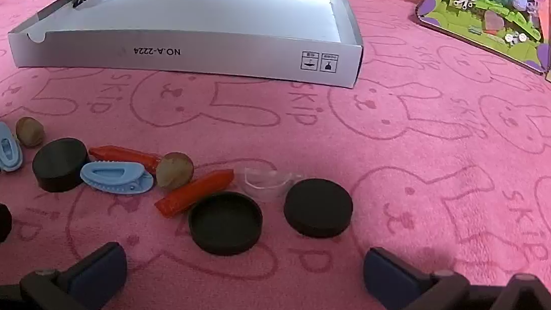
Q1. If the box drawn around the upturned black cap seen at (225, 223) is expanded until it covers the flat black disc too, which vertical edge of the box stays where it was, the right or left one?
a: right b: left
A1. b

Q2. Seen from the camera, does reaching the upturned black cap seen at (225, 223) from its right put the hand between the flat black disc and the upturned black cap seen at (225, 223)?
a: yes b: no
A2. a

